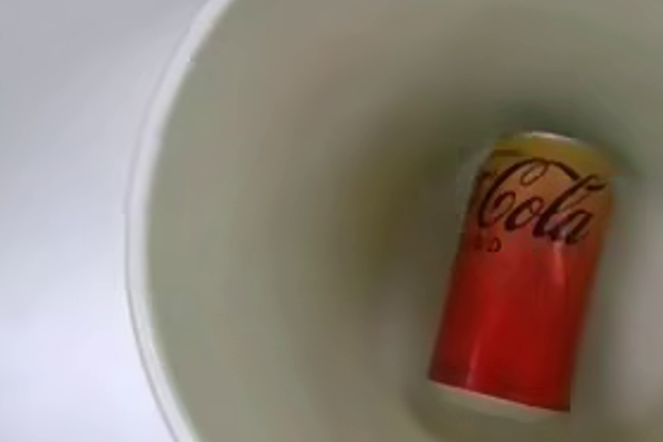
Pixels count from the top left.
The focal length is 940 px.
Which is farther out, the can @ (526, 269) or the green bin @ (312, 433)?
The can is further.

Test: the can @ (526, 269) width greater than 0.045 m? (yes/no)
yes

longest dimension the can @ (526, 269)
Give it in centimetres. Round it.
It's 12 cm long.

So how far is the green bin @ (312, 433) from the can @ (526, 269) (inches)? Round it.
It's about 5 in.

